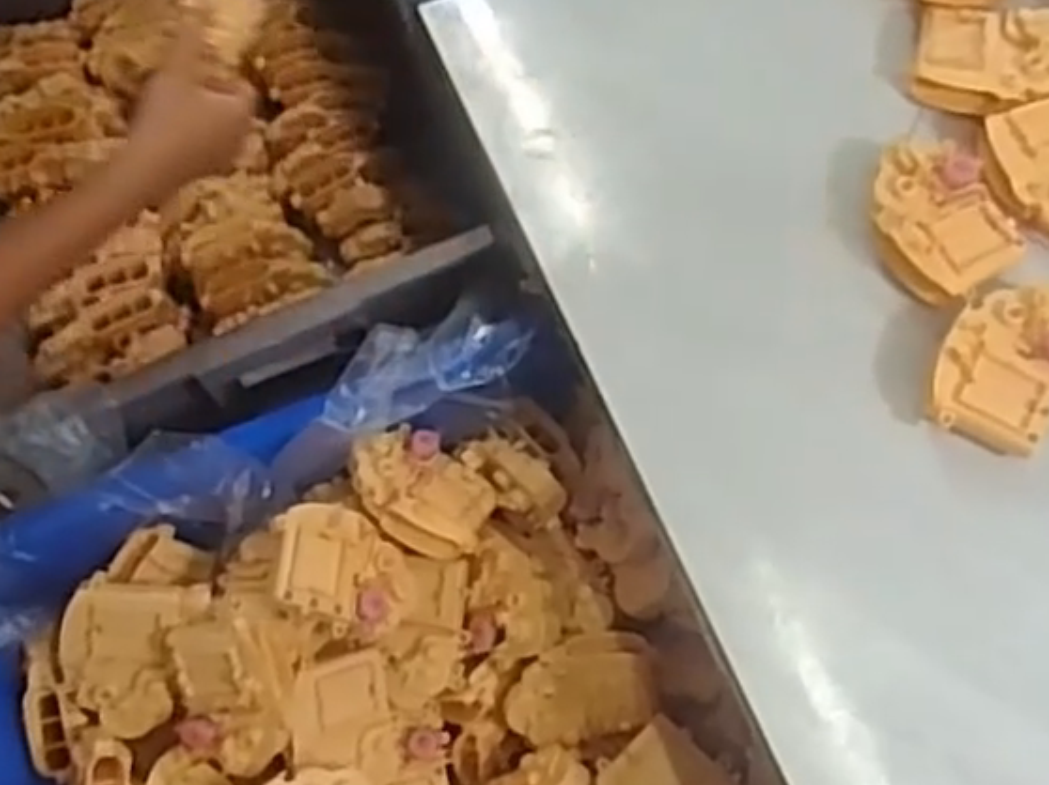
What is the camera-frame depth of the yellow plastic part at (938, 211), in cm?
70.2
